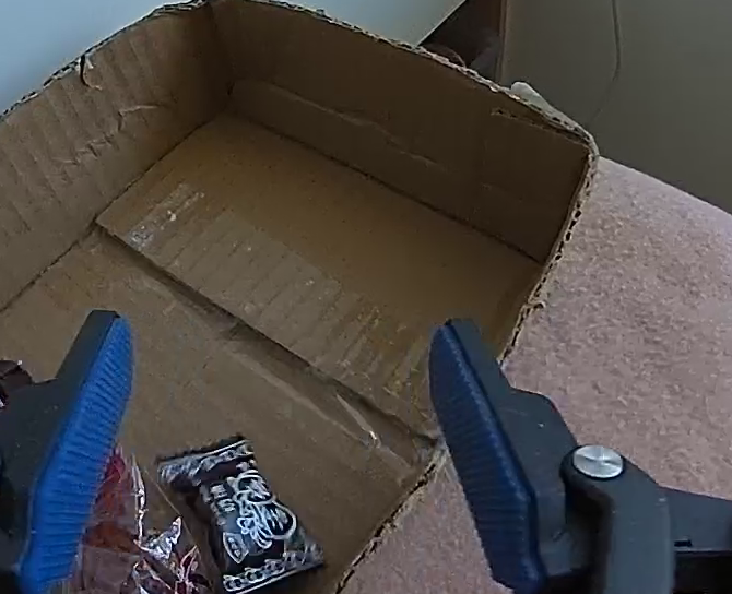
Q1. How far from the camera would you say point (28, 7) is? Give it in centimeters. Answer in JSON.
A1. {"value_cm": 21.8}

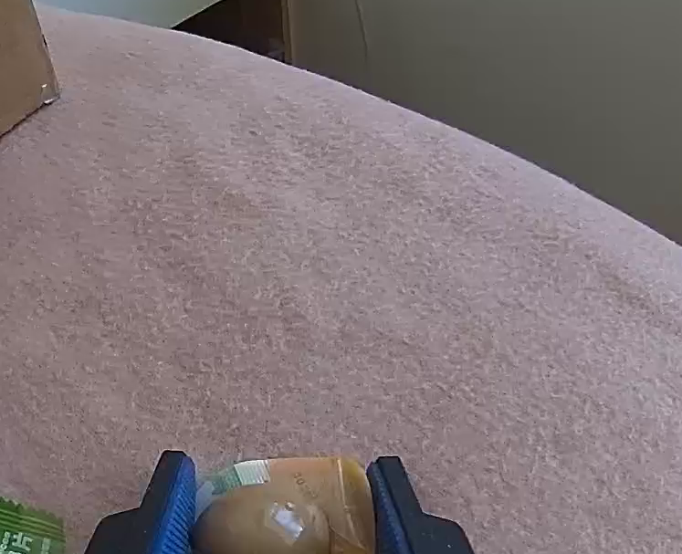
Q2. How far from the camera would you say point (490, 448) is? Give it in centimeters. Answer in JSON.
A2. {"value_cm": 12.8}

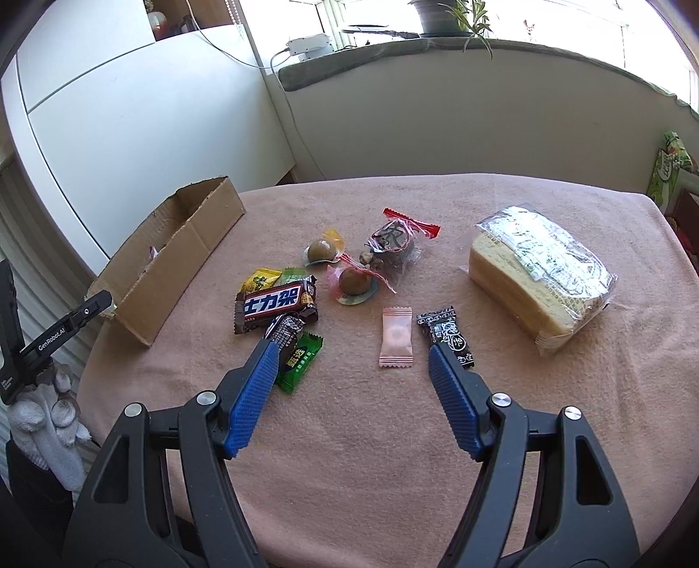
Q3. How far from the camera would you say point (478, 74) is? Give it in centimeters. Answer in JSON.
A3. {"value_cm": 44.1}

